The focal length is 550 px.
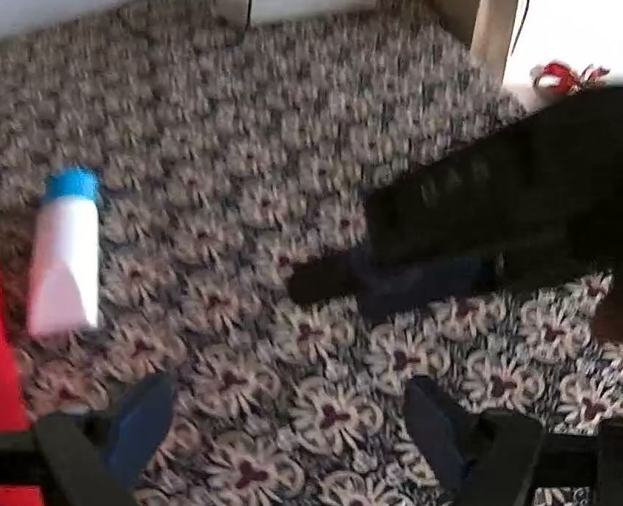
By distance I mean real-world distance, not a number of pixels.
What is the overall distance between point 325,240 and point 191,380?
11.9 centimetres

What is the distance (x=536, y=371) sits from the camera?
27.7 centimetres

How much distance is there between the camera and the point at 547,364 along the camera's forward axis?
27.9 cm

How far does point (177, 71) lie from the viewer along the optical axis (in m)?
0.470

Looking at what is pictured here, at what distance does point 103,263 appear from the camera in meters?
0.322

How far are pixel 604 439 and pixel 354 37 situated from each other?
19.45 inches

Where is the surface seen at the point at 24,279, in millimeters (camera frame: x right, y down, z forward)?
(-178, 16, 311)

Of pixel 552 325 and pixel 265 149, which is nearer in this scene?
pixel 552 325

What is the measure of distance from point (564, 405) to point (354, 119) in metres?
0.263

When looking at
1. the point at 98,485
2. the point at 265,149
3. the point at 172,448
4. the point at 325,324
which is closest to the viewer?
the point at 98,485

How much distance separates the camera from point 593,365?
0.278 meters

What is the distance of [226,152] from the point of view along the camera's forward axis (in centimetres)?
39.2

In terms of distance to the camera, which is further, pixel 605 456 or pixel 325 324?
pixel 325 324

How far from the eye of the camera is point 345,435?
0.254 metres

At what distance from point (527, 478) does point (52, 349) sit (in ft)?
0.887

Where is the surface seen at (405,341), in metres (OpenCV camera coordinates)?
(0.050, 0.047, 0.290)

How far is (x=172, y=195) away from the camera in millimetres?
361

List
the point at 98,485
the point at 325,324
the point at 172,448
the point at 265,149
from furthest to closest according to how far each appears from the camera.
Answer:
the point at 265,149 → the point at 325,324 → the point at 172,448 → the point at 98,485

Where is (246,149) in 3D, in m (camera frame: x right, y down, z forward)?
(-0.047, -0.075, 0.394)

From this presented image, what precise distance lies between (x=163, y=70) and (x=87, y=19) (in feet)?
0.596

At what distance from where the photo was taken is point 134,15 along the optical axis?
0.556 meters

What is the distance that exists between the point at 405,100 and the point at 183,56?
211 millimetres

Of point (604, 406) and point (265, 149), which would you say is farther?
point (265, 149)
